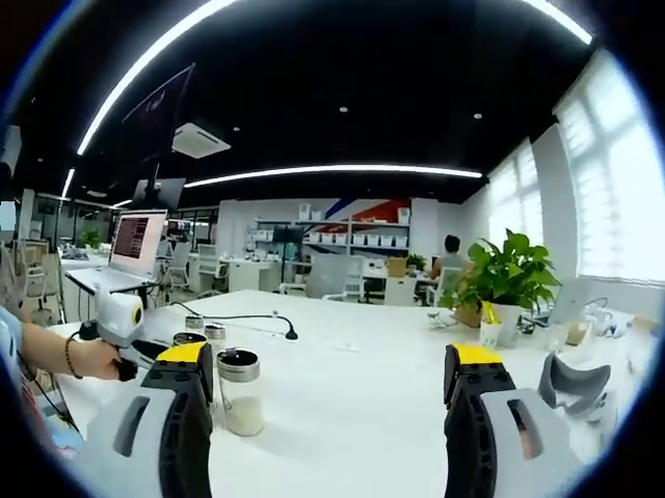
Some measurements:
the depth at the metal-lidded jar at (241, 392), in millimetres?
207 millimetres
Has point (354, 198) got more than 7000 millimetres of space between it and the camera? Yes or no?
No
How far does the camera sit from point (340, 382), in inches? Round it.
15 inches
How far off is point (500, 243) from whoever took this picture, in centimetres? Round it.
289 centimetres
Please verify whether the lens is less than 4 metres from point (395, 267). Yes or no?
Yes
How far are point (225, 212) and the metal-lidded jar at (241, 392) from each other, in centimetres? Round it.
572 centimetres
